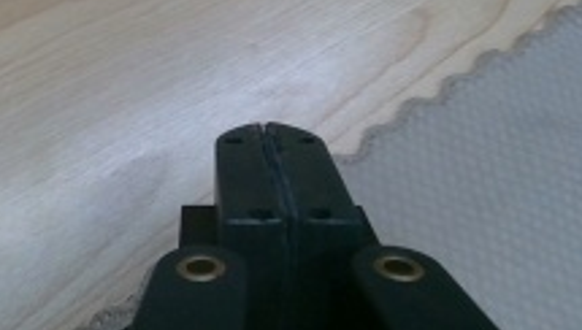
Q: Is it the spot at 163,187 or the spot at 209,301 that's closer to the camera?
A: the spot at 209,301
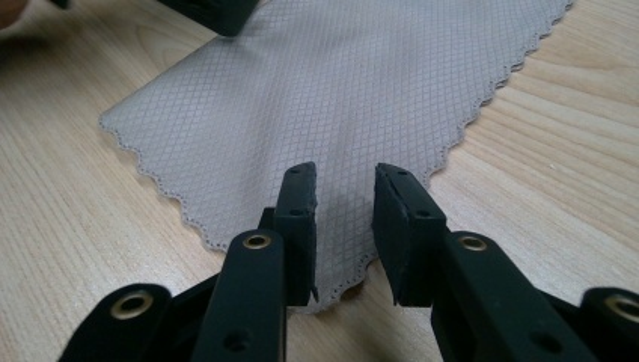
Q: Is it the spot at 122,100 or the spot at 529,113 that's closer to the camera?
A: the spot at 529,113
